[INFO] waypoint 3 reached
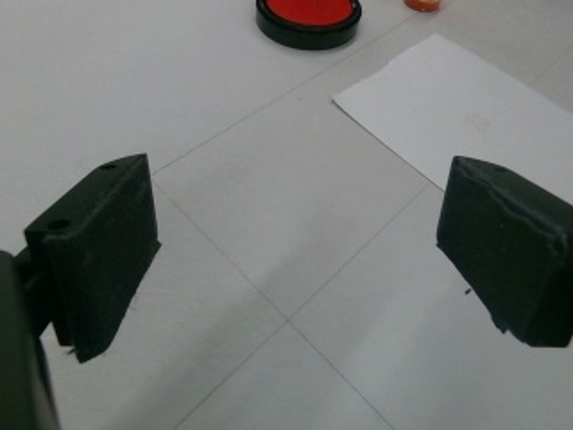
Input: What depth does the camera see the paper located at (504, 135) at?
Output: approx. 218 mm
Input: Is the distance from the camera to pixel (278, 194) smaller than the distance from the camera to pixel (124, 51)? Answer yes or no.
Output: yes
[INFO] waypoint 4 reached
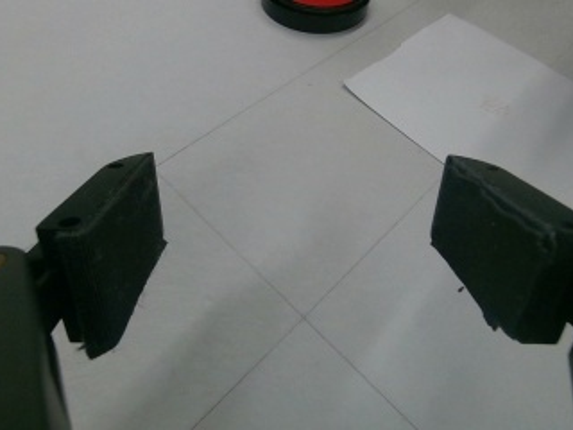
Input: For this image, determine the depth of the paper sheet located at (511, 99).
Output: approx. 215 mm
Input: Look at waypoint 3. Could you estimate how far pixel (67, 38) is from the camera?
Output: approx. 230 mm
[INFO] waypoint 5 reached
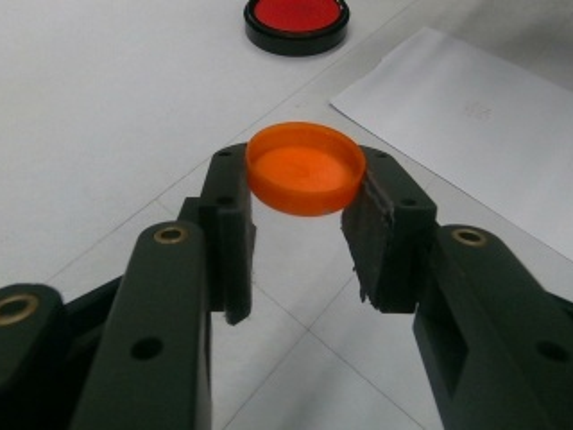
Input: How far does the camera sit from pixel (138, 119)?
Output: approx. 210 mm
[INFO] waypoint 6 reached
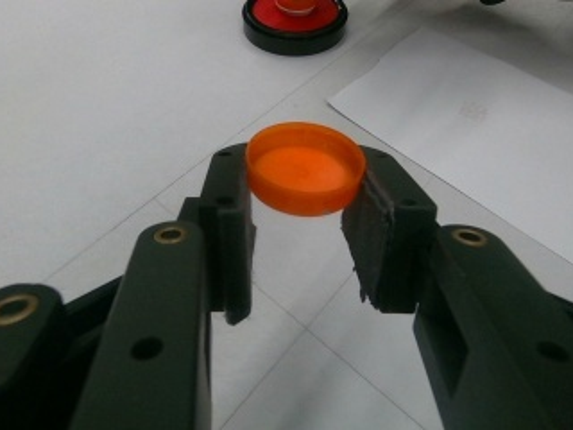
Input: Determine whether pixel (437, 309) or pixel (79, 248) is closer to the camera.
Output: pixel (437, 309)
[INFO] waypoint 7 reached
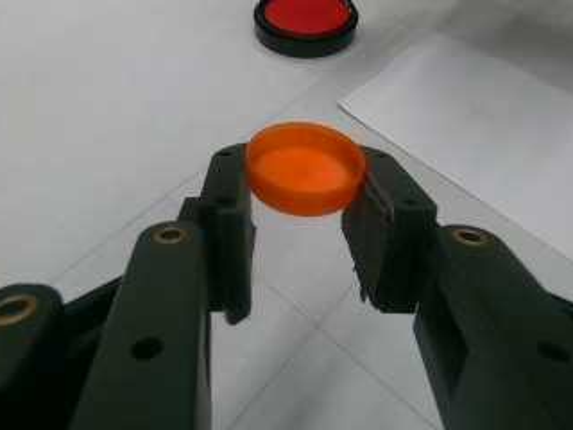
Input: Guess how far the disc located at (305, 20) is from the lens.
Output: approx. 250 mm
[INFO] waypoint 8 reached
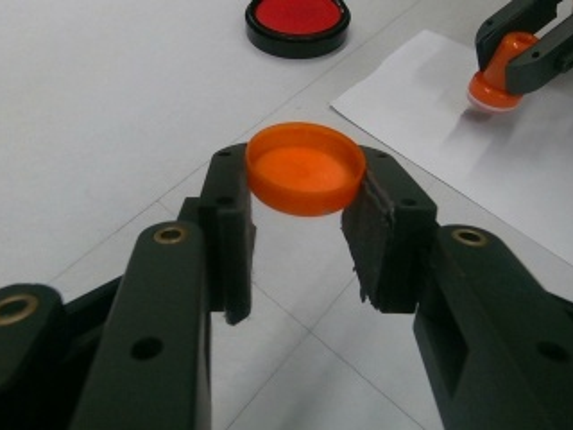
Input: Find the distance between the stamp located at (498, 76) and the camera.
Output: approx. 193 mm
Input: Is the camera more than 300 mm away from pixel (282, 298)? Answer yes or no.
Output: no
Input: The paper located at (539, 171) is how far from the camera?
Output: approx. 199 mm
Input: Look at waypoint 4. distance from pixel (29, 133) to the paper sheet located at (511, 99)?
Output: approx. 246 mm
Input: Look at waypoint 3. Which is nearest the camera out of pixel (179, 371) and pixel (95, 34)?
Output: pixel (179, 371)
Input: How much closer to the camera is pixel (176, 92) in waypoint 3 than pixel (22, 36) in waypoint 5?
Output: 40 mm
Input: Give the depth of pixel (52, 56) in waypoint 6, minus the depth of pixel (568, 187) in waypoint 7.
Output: 44 mm
